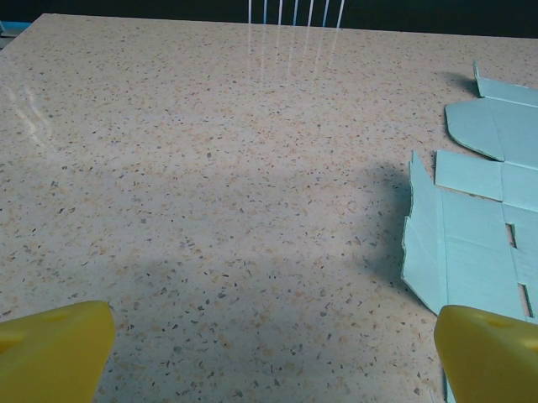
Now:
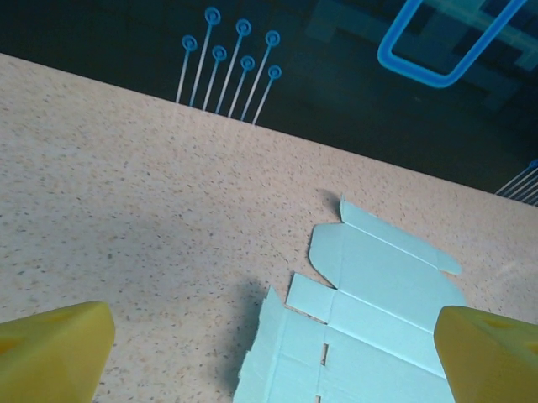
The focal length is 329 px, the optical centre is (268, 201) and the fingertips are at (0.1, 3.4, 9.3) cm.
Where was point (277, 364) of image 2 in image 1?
[447, 249]
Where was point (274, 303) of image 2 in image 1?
[423, 176]
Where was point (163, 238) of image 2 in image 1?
[264, 133]
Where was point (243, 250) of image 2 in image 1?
[362, 136]
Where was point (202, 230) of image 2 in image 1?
[307, 122]
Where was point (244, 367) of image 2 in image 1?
[407, 236]
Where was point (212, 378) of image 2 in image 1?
[361, 267]
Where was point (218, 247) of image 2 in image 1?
[331, 136]
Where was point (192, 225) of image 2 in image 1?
[294, 119]
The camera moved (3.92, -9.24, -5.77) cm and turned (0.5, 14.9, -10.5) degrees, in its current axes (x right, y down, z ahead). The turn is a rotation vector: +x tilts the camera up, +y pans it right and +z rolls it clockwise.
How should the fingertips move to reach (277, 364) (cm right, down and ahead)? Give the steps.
Match in image 1: (447, 249)
Lens distortion: small
Corrected for the turn = (447, 249) rotated by (-0.5, -14.9, 10.5) degrees = (338, 269)
Shift in y = 269 - 364 = -95 px
Pixels from centre = 269 - 201 = 68 px
Depth = (focal length × move down - pixels from centre × move ahead) / shift = (329 × (-9.24) - 68 × (-5.77)) / (-95) = (-3039.96 - (-392.36)) / (-95) = -2647.6 / (-95) = 27.9 cm
Right of the camera ≈ 0.8 cm
Down from the camera ≈ 14.1 cm
From the fingertips = (right, down, depth) - fingertips = (0.8, 14.1, 27.9) - (0.1, 3.4, 9.3) = (0.7, 10.7, 18.6) cm
Would closing now pinch that exact spot? no
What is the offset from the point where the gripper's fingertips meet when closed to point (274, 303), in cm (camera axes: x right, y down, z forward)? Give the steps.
Match in image 1: (423, 176)
Lens distortion: small
Corrected for the turn = (423, 176) rotated by (-0.5, -14.9, 10.5) degrees = (330, 200)
Shift in y = 200 - 303 = -103 px
Pixels from centre = 200 - 201 = -1 px
Depth = (focal length × move down - pixels from centre × move ahead) / shift = (329 × (-9.24) - (-1) × (-5.77)) / (-103) = (-3039.96 - 5.77) / (-103) = -3045.73 / (-103) = 29.6 cm
Right of the camera = (x - centre x) × depth / focal length = (274 - 268) × 29.6 / 329 = 0.5 cm
Down from the camera = (y - centre y) × depth / focal length = (303 - 201) × 29.6 / 329 = 9.2 cm
From the fingertips = (right, down, depth) - fingertips = (0.5, 9.2, 29.6) - (0.1, 3.4, 9.3) = (0.4, 5.8, 20.3) cm
Would closing now pinch that exact spot? no
